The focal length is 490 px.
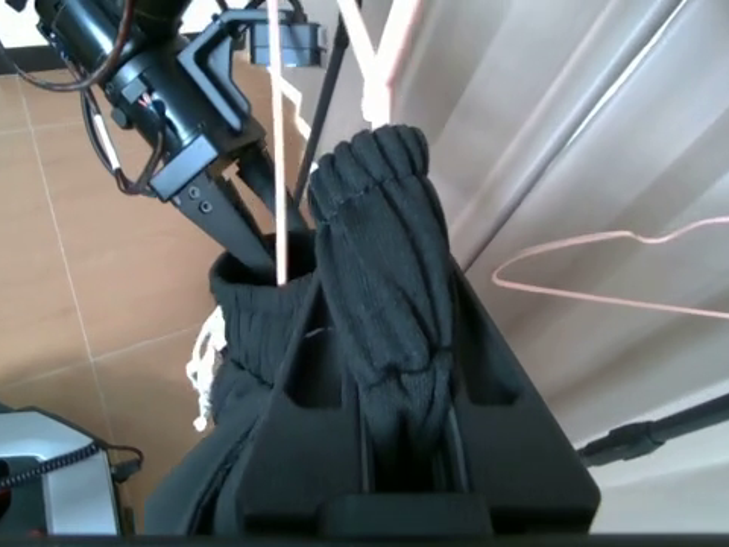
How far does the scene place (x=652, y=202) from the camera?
0.677 metres

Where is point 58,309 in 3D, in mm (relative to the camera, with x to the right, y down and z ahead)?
(-772, 90, 1197)

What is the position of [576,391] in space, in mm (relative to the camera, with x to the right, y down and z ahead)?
(410, 228, 956)

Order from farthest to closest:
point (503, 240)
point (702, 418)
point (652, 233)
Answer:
point (503, 240)
point (652, 233)
point (702, 418)

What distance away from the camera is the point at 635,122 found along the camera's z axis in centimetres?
65.1

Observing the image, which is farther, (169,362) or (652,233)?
(169,362)

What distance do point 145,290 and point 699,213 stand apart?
47.38 inches

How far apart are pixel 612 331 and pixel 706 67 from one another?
42.5cm

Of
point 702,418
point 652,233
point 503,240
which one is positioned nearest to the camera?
point 702,418

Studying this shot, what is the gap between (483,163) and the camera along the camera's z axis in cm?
92.4

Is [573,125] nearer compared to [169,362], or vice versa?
[573,125]

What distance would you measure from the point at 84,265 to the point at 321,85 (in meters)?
0.785

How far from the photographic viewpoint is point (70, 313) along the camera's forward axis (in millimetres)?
1200

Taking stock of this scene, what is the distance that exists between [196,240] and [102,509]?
75.4 centimetres

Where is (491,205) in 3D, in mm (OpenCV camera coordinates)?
(245, -131, 955)

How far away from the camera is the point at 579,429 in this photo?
985mm

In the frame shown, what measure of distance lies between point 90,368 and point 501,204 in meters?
1.011

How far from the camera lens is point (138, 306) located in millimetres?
1251

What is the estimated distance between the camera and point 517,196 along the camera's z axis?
883mm

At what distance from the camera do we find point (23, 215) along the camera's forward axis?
51.06 inches

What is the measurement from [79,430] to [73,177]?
827mm

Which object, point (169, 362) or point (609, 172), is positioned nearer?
point (609, 172)

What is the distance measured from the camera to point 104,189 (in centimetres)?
139.9
